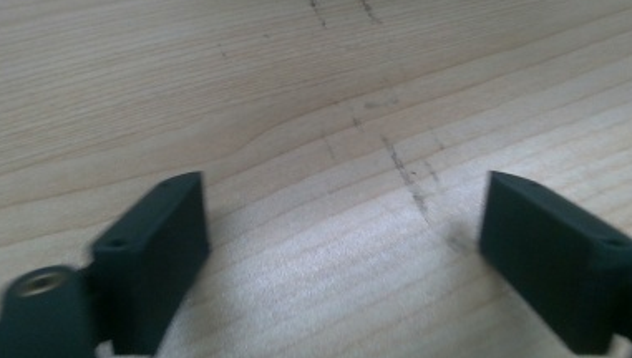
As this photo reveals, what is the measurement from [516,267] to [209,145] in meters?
0.102

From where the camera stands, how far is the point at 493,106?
0.142m

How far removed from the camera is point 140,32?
0.156 meters

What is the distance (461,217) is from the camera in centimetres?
12.0

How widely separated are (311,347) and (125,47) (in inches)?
5.55

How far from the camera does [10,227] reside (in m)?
0.113

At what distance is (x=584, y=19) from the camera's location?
6.55 inches

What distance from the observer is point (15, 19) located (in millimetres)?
158

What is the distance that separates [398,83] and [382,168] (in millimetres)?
40

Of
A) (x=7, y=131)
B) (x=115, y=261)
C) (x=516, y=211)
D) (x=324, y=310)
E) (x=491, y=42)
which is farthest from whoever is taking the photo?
(x=491, y=42)

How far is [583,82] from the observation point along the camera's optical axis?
0.488 feet

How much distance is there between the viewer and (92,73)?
0.144 metres

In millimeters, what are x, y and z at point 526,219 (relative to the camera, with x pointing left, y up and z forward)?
(-46, -9, 80)

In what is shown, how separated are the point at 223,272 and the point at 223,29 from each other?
108 mm

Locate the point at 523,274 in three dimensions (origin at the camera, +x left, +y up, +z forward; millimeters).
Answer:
(-47, -21, 82)

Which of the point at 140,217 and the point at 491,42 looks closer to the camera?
the point at 140,217

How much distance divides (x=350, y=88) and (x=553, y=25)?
10.2cm

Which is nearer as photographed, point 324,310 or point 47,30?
point 324,310

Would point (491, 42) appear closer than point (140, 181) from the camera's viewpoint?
No

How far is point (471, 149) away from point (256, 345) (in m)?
0.098

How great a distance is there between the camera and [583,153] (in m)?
0.133

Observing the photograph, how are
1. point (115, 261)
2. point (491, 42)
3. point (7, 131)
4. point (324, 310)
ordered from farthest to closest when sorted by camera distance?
point (491, 42), point (7, 131), point (324, 310), point (115, 261)

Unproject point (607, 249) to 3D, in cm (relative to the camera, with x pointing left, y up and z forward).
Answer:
(-5.0, -1.2, 6.3)
